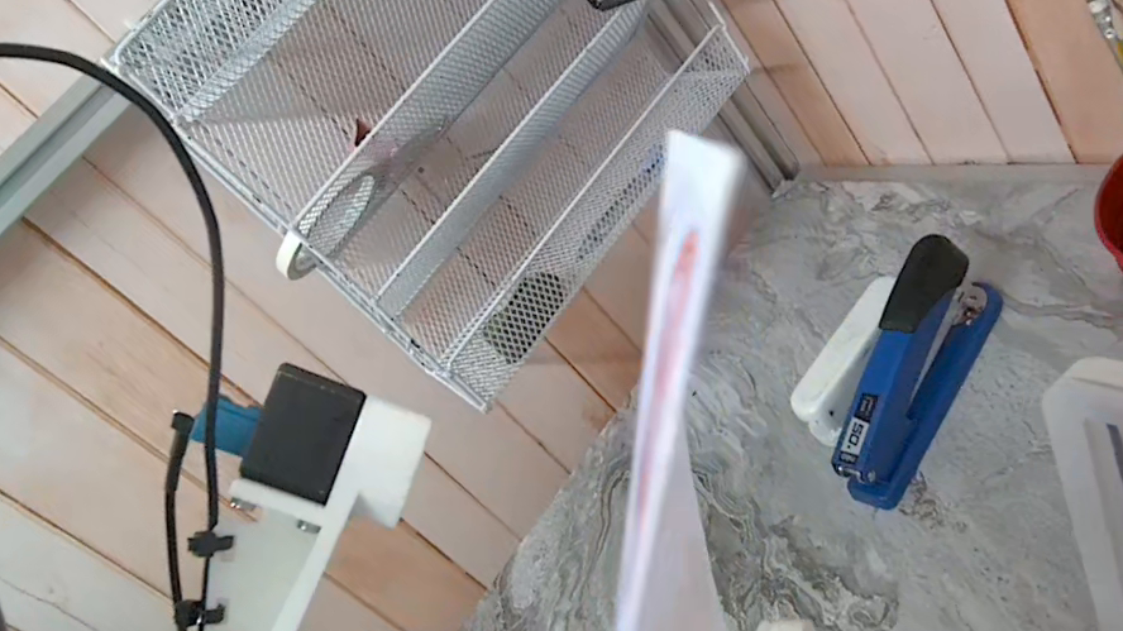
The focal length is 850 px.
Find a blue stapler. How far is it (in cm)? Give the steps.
Position in the image: (941, 315)
Edges: (848, 486), (966, 259)
Apparent span = sqrt((966 - 848)^2 + (486 - 259)^2) = 256 px
True span ≈ 14.7 cm
Depth = focal length * true span / apparent span = 850 * 14.7 / 256 = 48.8 cm
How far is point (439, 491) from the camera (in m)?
0.736
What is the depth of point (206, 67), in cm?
52.8
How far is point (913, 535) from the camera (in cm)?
46.8
